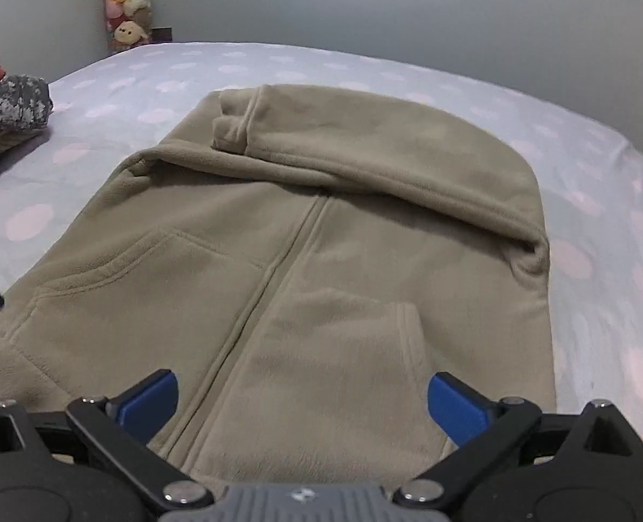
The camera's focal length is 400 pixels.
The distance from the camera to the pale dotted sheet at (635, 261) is 44.3 centimetres.
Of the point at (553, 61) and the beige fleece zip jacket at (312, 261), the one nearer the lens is the beige fleece zip jacket at (312, 261).
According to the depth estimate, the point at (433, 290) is 35.0 centimetres from the camera.
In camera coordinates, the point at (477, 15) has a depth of 148.4 centimetres.
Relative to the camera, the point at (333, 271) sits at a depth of 35.5 centimetres.
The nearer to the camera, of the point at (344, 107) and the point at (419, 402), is the point at (419, 402).
